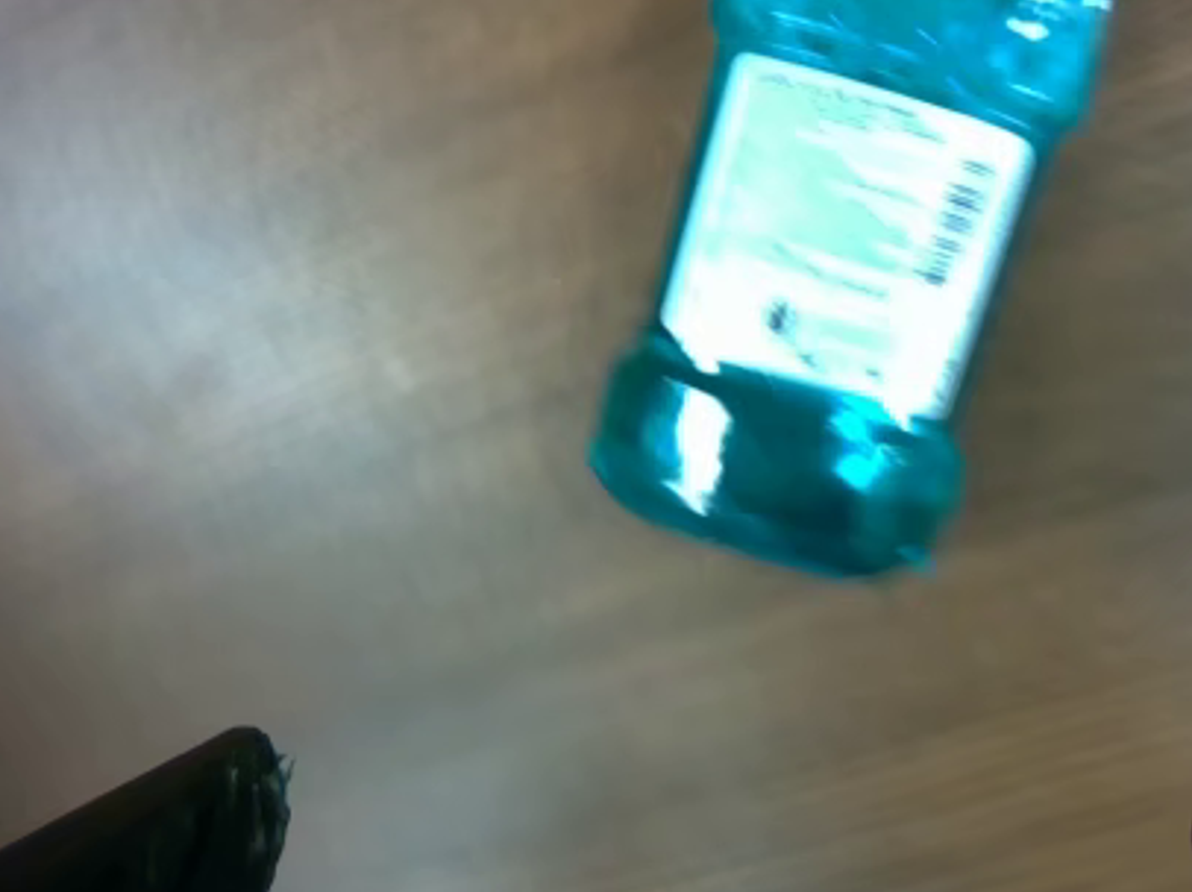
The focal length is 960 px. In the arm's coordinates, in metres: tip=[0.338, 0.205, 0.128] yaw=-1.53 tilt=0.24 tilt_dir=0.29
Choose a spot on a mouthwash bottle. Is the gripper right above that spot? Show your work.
Mouthwash bottle: at (908, 10)
Going straight down, the gripper lands at: (770, 508)
Gap right in the image ≈ 0.024 m
Gap up in the image ≈ 0.092 m
Image right, in the arm's axes = (cos(yaw), sin(yaw)) = (cos(-1.53), sin(-1.53)) = (0.041, -0.999)
Image up, in the arm's axes = (-sin(yaw), cos(yaw)) = (0.999, 0.041)
Move = gap right × image right + gap up × image up = 0.024 × (0.041, -0.999) + 0.092 × (0.999, 0.041) = (0.093, -0.020) m
Goal = tip + move = (0.338, 0.205) + (0.093, -0.020) = (0.431, 0.185) m
Distance to move = √(0.093² + (-0.020)²) = 0.095 m
Lined up (within 0.02 m)? 0.095 ≥ 0.02, so no
